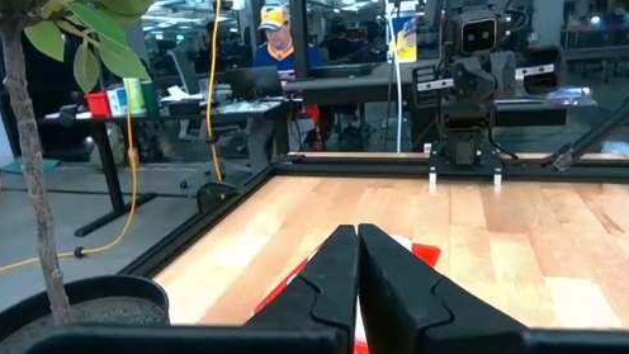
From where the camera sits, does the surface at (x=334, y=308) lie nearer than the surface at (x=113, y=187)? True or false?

true

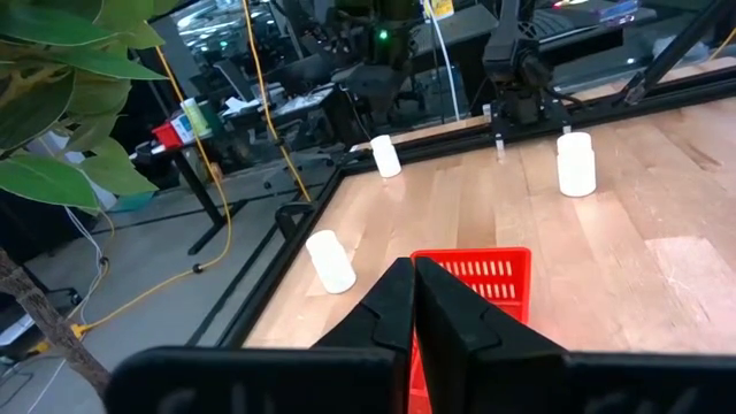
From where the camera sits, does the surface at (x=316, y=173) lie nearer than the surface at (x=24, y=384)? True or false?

false

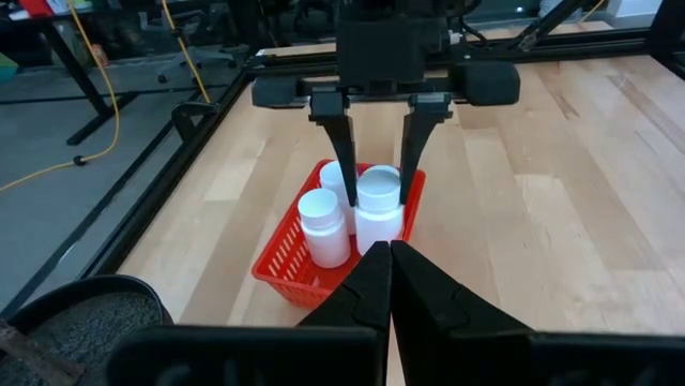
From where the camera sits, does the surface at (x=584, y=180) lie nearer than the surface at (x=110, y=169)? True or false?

true

